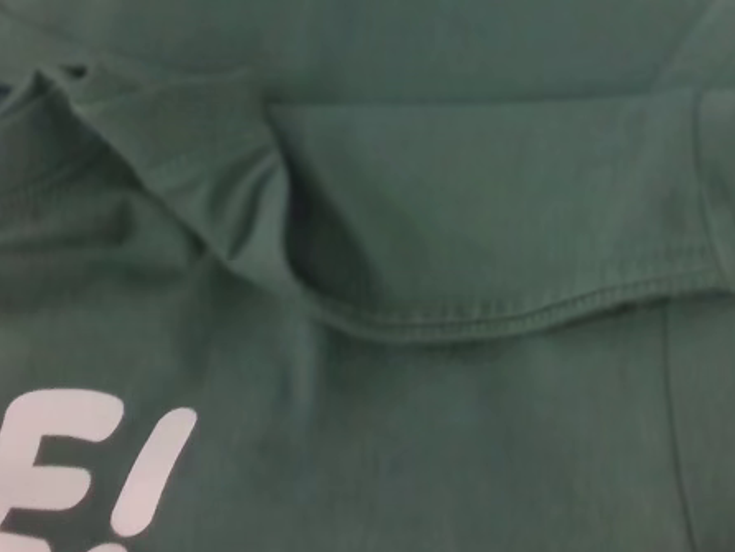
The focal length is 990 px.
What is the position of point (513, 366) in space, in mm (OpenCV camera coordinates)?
(36, 22, 244)

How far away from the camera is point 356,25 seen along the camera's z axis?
0.978ft

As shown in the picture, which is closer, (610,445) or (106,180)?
(610,445)

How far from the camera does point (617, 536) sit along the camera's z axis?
0.222 metres

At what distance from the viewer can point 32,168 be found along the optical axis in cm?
31.2

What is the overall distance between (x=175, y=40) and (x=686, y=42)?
156mm

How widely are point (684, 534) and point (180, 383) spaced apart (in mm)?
132

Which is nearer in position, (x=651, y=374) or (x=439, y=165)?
(x=651, y=374)

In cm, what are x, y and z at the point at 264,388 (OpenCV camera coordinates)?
(-2.7, 2.9, 26.2)

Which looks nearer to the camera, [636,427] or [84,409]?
[636,427]

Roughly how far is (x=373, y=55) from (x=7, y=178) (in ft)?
0.394

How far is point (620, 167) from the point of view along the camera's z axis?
0.253 metres

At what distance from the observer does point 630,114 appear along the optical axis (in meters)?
0.258

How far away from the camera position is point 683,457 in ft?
0.731

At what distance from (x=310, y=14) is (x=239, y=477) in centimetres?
14.1

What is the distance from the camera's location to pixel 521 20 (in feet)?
0.925

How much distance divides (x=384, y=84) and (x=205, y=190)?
0.060 m

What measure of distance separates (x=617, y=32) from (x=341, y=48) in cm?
8.0

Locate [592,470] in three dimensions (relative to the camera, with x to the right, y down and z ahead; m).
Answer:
(0.051, 0.044, 0.228)

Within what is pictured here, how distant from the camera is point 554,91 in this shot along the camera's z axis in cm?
27.0

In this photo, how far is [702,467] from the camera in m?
0.220
